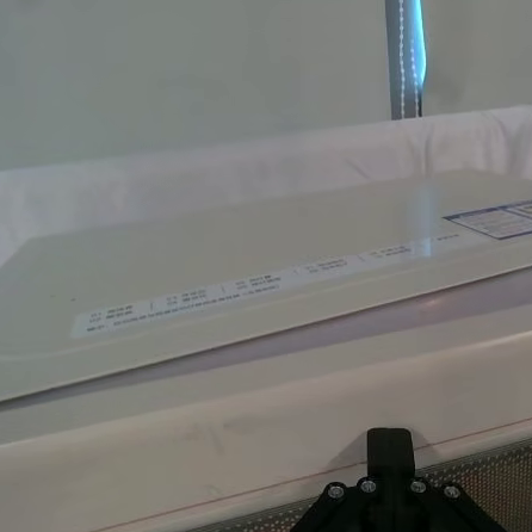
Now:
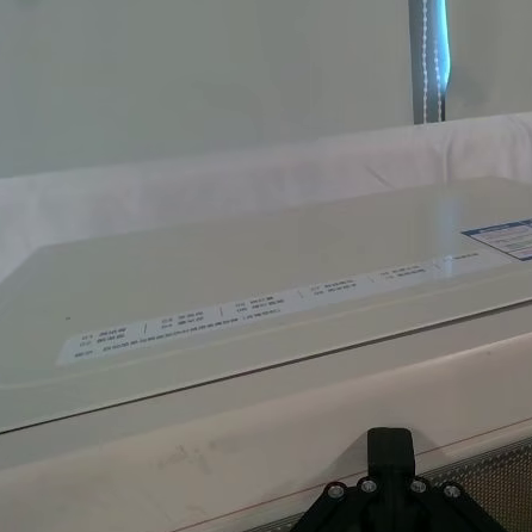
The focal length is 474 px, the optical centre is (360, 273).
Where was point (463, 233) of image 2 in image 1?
[444, 217]
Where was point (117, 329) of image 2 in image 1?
[124, 307]
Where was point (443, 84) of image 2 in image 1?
[419, 81]
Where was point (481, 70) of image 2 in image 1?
[456, 69]
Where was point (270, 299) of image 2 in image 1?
[268, 278]
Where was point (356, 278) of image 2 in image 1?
[343, 256]
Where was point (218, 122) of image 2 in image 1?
[201, 119]
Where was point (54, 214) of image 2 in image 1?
[42, 207]
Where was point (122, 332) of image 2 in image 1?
[129, 309]
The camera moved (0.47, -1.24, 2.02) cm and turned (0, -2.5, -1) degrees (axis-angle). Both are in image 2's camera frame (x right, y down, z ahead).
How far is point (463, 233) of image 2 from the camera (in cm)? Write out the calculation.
In image 1: (444, 217)
Lens distortion: small
Corrected for the turn = (444, 217) rotated by (0, 2.5, 1) degrees = (466, 218)
Shift in y = 218 - 233 = -15 px
Pixels from centre = 218 - 273 = -55 px
Depth = (focal length * move down - pixels from centre * move ahead) / shift = (474 * (-1.24) - (-55) * 2.02) / (-15) = (-587.76 - (-111.1)) / (-15) = -476.66 / (-15) = 31.8 cm
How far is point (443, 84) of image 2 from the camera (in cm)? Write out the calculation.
In image 1: (419, 81)
Lens distortion: small
Corrected for the turn = (419, 81) rotated by (0, 2.5, 1) degrees = (444, 81)
Shift in y = 81 - 84 = -3 px, too small to triangulate
Depth by eye ≈ 75.9 cm
